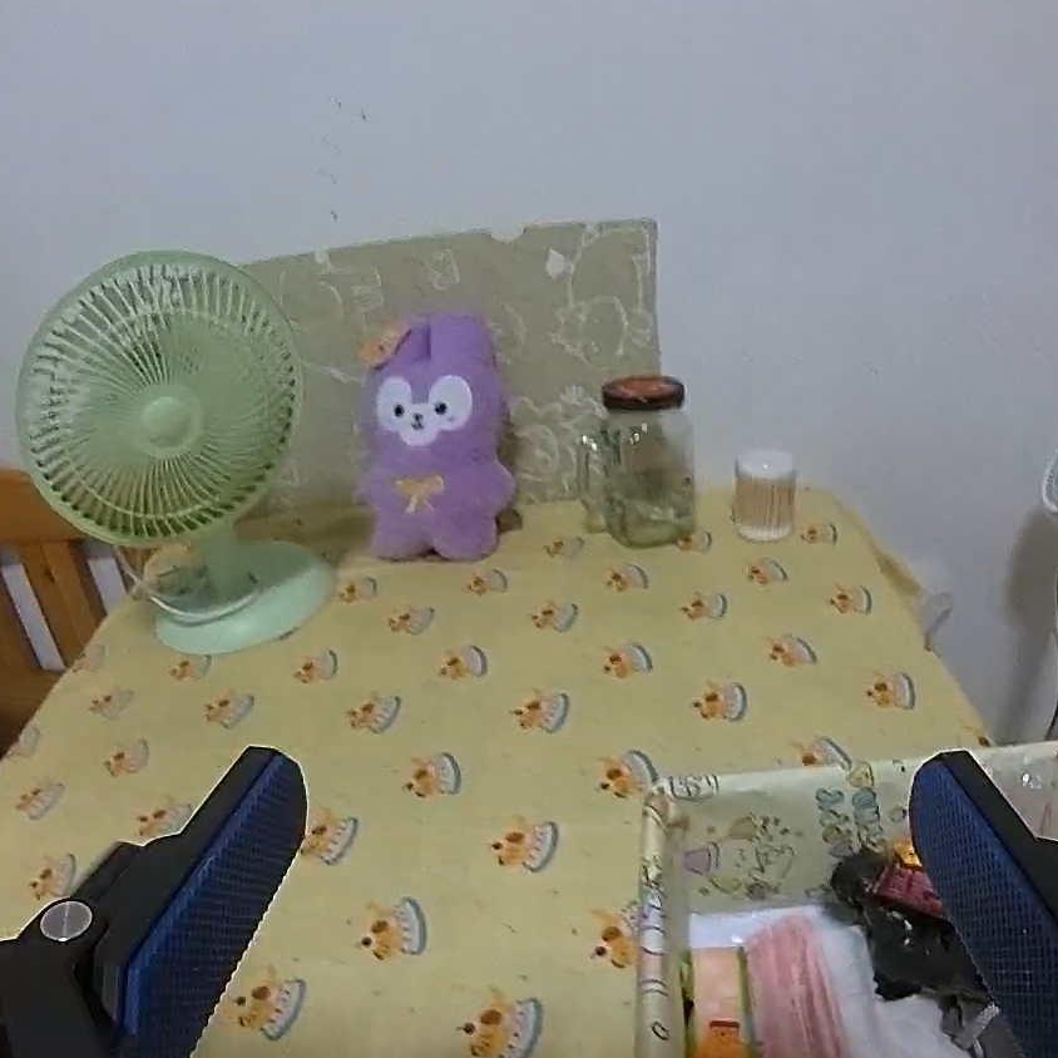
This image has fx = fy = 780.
**So how long's the purple plush rabbit?**
About 222 mm.

**The fabric bin at (769, 834) is how far from the green desk fan at (162, 375)?**
About 457 mm.

**How far from the dark lid at (643, 392) is the purple plush rabbit at (434, 483)?**
About 198 mm.

**The dark lid and the fabric bin at (769, 834): which is further from the camera?**
The dark lid.

**Estimate the distance from the camera to the green desk fan.**
About 448 mm.

**Range to the purple plush rabbit?**
About 668 mm.

**How wide is the purple plush rabbit where the fingers would close on it?**
About 119 mm.

